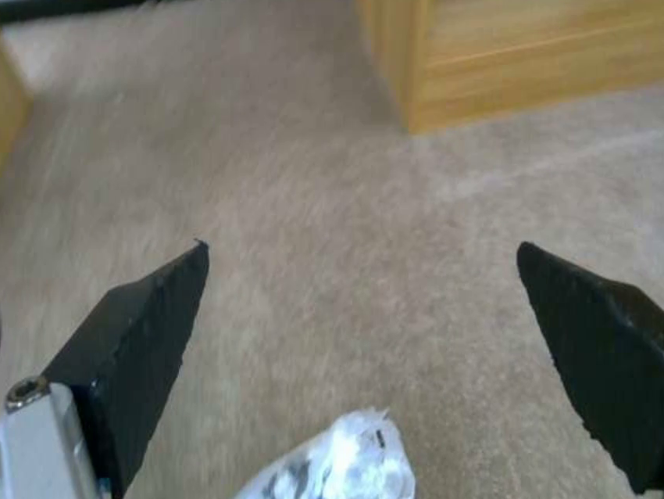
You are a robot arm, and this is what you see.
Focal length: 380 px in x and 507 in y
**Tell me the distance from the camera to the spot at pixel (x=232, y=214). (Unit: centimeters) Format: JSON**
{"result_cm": 57.6}

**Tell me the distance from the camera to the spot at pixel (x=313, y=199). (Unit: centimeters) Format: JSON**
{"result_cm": 58.0}

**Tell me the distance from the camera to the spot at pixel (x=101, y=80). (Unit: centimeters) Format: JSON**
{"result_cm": 77.7}

